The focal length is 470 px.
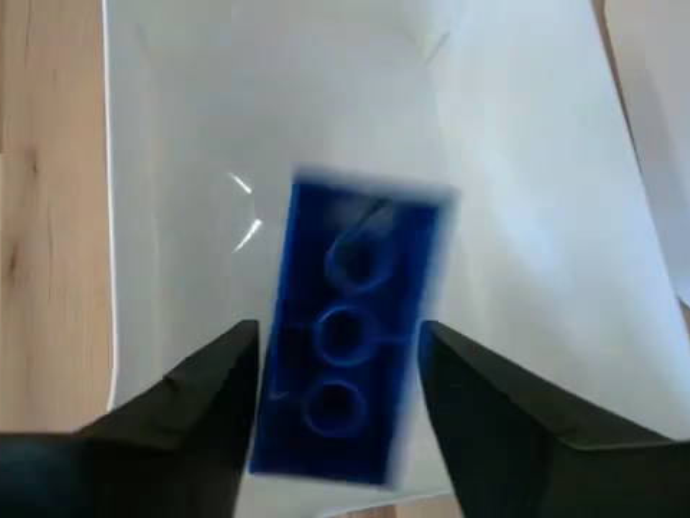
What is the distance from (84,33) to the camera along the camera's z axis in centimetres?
18.3

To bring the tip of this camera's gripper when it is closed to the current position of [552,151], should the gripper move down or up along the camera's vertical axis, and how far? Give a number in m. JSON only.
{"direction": "up", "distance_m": 0.055}

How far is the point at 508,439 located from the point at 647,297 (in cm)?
7.8

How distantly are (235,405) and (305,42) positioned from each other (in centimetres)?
17.6

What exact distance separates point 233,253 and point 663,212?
195 mm

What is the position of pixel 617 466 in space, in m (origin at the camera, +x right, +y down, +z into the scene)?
(0.030, 0.023, 0.054)

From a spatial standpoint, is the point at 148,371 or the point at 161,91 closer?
the point at 148,371

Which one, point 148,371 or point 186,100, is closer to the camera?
point 148,371

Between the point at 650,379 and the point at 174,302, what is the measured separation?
0.149 m

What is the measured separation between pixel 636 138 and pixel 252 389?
0.758 ft

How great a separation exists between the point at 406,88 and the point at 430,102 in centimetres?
1.3

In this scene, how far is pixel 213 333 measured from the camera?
0.170m

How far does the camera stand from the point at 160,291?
169 millimetres

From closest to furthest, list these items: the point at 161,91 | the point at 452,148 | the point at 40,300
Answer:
the point at 40,300, the point at 161,91, the point at 452,148

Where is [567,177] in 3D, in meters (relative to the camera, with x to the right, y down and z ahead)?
(0.068, -0.025, 0.151)

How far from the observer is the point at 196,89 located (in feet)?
0.626

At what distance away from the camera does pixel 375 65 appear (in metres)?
0.213

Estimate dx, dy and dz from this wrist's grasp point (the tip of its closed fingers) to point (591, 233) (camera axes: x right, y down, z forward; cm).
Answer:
(7.2, -2.8, 3.4)

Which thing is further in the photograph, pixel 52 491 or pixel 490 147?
pixel 490 147

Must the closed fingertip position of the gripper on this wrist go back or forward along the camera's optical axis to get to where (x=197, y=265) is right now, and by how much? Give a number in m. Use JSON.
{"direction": "forward", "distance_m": 0.065}

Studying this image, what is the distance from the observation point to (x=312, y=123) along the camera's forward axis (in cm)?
19.8

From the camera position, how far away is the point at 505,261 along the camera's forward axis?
7.53 inches

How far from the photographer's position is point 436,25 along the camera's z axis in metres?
0.205

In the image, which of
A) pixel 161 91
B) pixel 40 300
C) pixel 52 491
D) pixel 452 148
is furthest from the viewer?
pixel 452 148

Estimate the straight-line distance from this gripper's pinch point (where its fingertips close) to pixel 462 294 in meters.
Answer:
0.099

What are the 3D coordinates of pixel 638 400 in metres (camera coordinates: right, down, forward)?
(0.077, 0.037, 0.128)

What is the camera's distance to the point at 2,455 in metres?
0.032
